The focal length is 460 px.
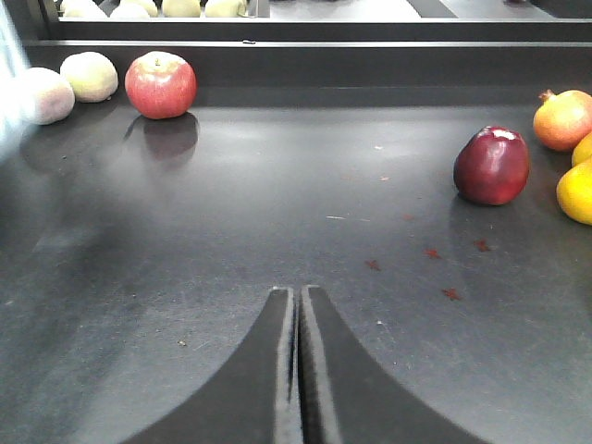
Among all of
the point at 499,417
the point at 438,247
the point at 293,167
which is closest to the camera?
the point at 499,417

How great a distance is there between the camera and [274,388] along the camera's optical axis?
7.3 centimetres

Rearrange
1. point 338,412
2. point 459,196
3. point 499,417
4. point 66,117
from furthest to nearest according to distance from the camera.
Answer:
point 66,117
point 459,196
point 499,417
point 338,412

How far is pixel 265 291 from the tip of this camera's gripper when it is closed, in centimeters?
31.1

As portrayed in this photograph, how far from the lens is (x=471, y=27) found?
2.863ft

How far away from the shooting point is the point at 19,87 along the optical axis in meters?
0.633

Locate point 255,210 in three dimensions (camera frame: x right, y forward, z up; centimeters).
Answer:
(-4.5, 52.6, -0.5)

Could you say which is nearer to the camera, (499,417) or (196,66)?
(499,417)

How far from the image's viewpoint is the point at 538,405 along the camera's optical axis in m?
0.342

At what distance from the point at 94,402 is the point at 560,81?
0.864 m

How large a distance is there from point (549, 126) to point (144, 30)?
2.261 ft

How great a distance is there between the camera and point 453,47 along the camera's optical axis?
0.781 meters

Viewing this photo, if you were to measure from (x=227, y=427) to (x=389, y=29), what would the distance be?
0.904 m

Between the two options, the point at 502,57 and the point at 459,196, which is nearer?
the point at 459,196

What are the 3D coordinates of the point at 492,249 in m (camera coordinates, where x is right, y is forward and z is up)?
(0.204, 0.477, -0.045)

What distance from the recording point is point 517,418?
333 mm

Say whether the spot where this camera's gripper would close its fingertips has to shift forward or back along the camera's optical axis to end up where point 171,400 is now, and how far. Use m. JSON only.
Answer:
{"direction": "forward", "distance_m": 0.219}

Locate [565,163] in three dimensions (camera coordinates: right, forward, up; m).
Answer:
(0.358, 0.613, 0.057)

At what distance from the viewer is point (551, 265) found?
0.460 m

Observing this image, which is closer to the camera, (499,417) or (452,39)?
(499,417)

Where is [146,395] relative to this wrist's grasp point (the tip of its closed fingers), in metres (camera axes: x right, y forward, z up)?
(-0.110, 0.221, -0.110)

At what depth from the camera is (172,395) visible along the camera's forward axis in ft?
1.123

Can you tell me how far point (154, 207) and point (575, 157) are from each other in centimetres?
50.4

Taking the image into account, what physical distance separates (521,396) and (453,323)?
74mm

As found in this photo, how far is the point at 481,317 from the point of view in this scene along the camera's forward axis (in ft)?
1.333

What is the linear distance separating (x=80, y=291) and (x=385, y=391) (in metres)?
0.411

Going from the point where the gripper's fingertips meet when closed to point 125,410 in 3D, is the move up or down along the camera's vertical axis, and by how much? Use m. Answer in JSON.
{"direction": "down", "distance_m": 0.117}
